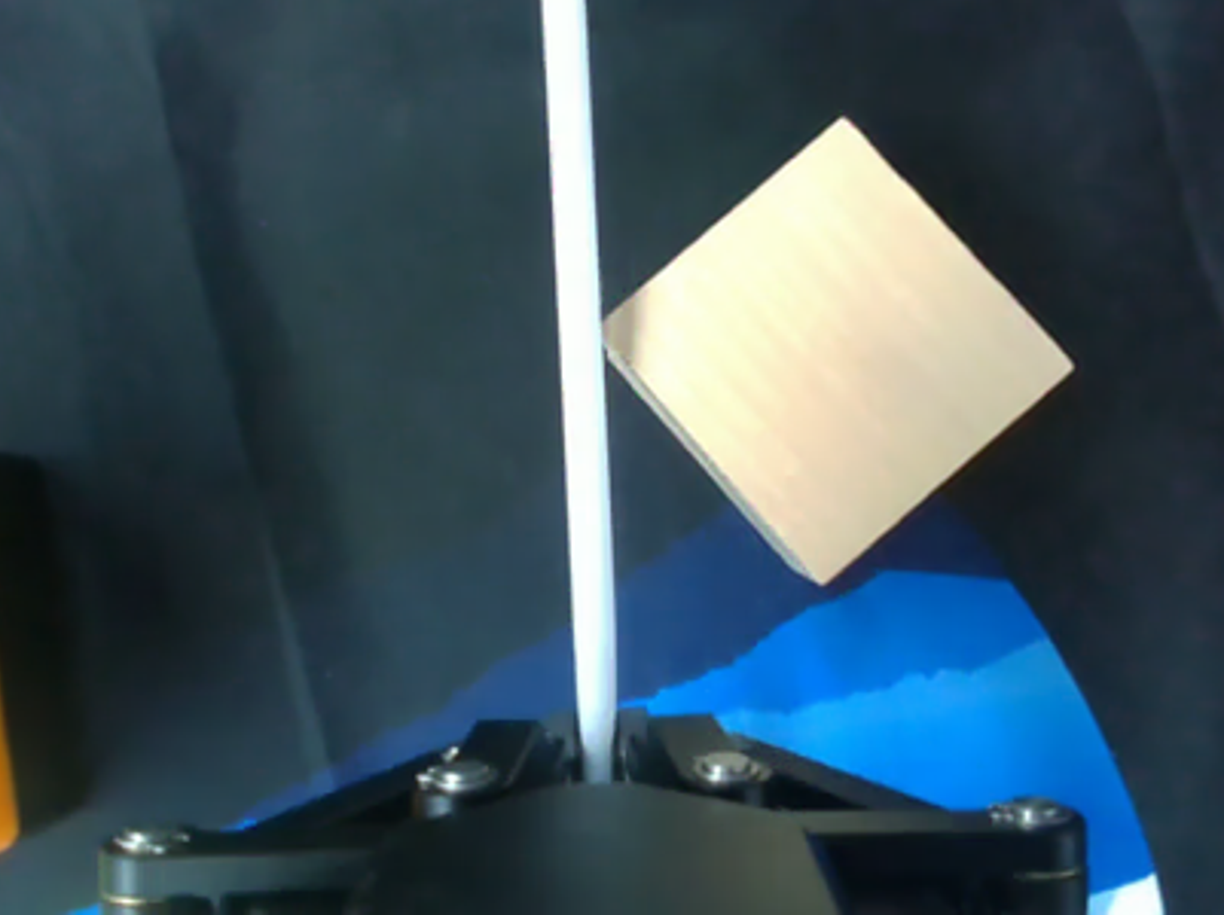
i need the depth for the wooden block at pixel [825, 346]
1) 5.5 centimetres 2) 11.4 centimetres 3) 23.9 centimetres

3

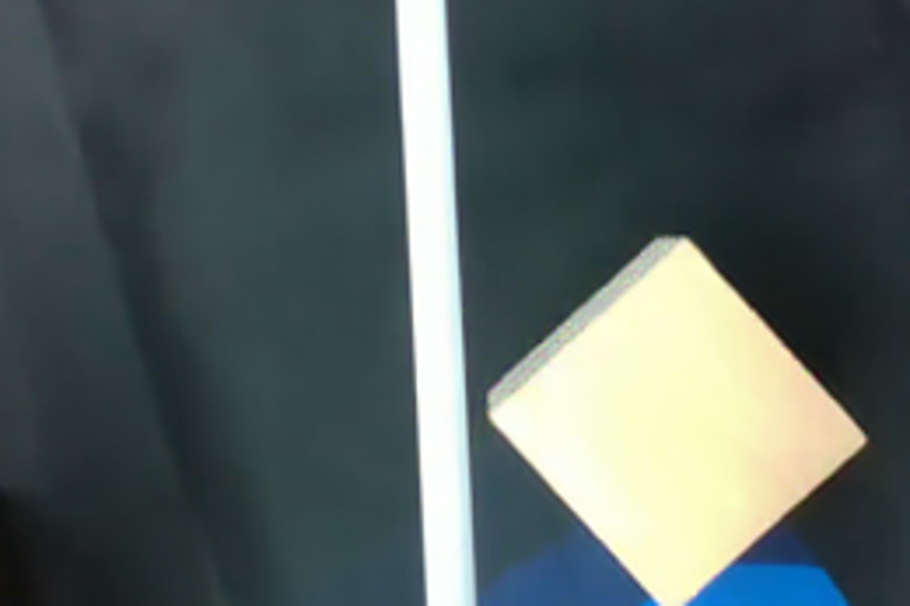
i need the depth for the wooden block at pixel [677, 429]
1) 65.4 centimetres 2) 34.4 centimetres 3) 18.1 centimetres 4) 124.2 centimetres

2

